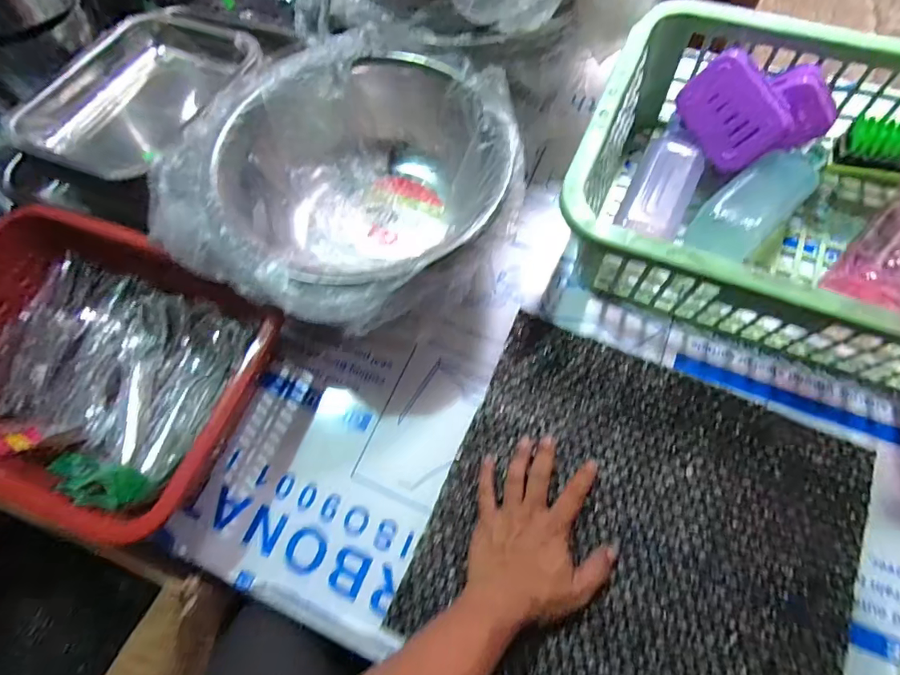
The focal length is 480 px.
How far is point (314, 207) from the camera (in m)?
0.416
